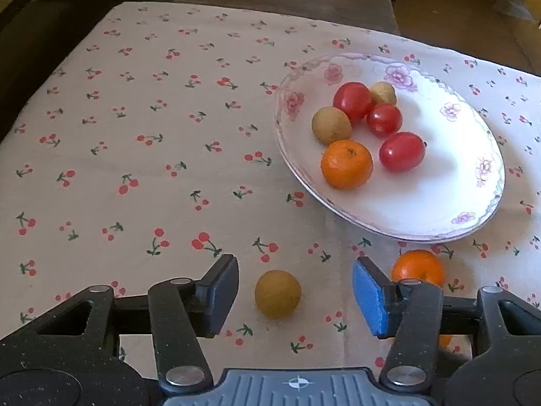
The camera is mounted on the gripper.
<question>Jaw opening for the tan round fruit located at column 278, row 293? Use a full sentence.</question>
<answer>Edge to edge, the tan round fruit located at column 278, row 293 spans 2.5 cm.</answer>
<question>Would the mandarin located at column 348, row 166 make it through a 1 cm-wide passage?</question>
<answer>No.</answer>
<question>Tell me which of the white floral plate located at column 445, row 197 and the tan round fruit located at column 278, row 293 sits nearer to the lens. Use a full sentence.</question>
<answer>Comparing the white floral plate located at column 445, row 197 and the tan round fruit located at column 278, row 293, the smaller distance from the camera belongs to the tan round fruit.</answer>
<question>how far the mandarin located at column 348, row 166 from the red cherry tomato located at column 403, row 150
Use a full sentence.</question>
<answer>The straight-line distance between the mandarin located at column 348, row 166 and the red cherry tomato located at column 403, row 150 is 5.1 cm.</answer>
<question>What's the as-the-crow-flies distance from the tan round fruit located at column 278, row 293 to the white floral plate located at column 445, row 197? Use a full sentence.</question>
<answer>Taking depth into account, the tan round fruit located at column 278, row 293 and the white floral plate located at column 445, row 197 are 15.1 cm apart.</answer>
